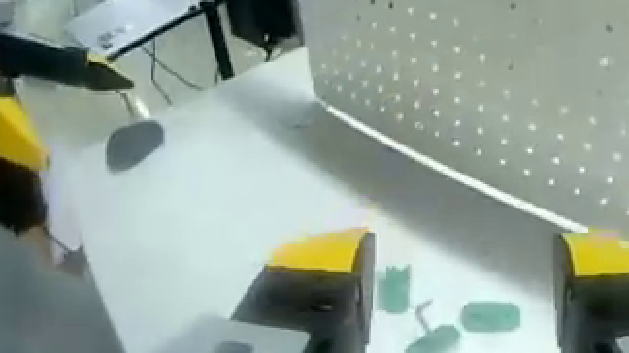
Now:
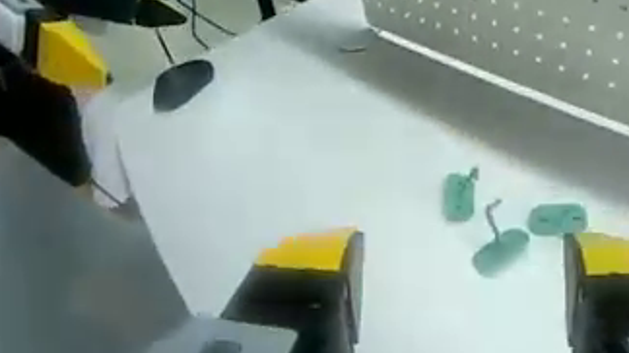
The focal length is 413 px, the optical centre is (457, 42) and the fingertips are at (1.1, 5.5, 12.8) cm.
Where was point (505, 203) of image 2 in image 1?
[436, 303]
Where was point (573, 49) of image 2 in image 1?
[515, 137]
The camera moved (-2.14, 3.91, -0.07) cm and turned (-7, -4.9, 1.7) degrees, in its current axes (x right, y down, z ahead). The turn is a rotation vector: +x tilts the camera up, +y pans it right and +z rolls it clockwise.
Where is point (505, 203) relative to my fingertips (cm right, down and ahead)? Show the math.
Same point in image 1: (436, 303)
Lens distortion: too large to triangulate
Depth ≈ 31.3 cm
Right of the camera ≈ 3.9 cm
Down from the camera ≈ 13.0 cm
From the fingertips = (right, down, depth) - fingertips = (3.9, 13.0, 31.3) - (1.1, 5.5, 12.8) = (2.8, 7.5, 18.5) cm
Between the fingers? no
